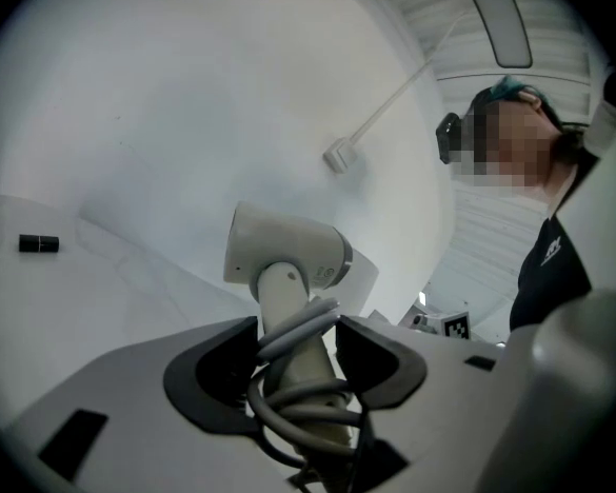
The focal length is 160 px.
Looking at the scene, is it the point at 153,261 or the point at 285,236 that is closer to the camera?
the point at 285,236

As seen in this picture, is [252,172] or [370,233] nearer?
[252,172]

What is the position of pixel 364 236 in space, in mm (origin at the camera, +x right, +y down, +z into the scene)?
(253, -44, 690)

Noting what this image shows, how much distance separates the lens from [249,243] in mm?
111

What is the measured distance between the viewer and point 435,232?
3.756 feet

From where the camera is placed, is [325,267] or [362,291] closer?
[325,267]

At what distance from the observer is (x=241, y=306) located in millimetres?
465

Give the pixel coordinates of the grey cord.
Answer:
(304, 336)

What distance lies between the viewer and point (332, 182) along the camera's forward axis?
0.513 meters

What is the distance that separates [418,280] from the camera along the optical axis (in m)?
1.302

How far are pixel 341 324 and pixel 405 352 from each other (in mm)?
47

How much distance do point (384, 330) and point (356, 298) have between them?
34.2 cm

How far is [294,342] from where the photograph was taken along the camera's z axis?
0.090m

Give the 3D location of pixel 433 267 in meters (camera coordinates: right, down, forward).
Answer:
(1.289, 0.218, 1.420)

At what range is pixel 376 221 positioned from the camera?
0.695 m

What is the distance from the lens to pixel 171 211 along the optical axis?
0.309m

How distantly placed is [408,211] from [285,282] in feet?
3.056

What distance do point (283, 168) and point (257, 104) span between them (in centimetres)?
18.8
